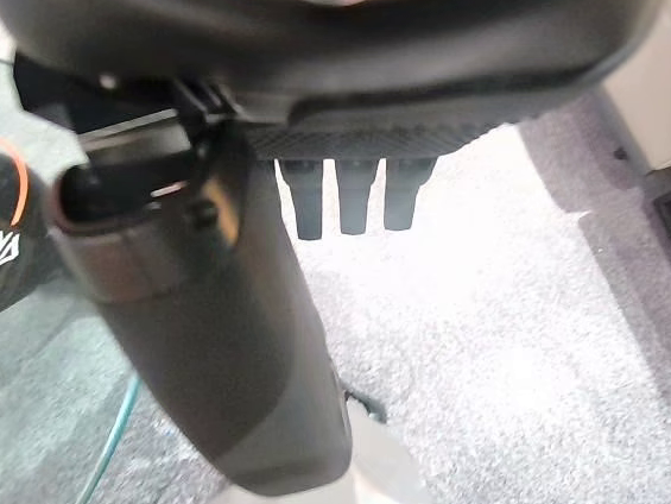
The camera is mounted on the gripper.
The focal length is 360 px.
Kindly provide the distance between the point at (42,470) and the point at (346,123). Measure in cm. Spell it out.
Seventy-nine centimetres.
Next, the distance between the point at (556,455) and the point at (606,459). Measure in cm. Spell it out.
Seven centimetres.
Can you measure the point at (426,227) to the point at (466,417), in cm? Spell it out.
Thirty-two centimetres.
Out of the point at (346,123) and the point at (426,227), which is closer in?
The point at (346,123).
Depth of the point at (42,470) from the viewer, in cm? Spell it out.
Fifty-six centimetres.
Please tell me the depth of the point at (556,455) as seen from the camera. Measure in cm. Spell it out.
Fifty-four centimetres.
